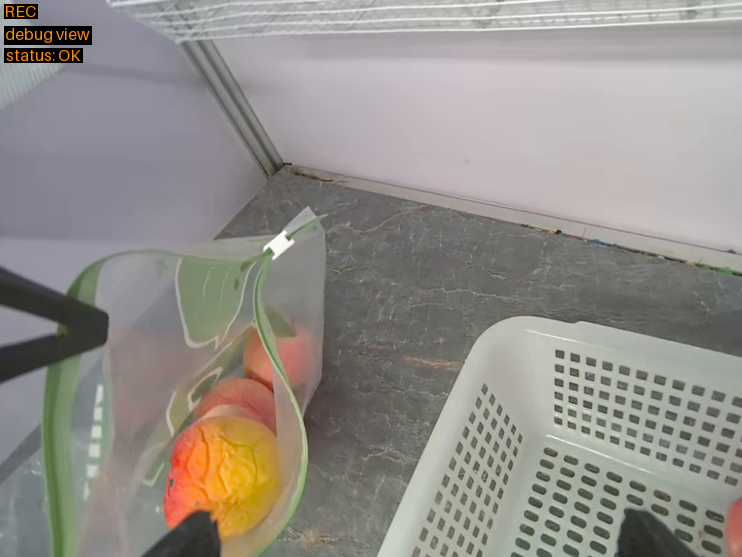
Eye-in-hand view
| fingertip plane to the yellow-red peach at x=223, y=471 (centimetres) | 11.8 |
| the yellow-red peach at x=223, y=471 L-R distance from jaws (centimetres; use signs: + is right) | -10.8 |
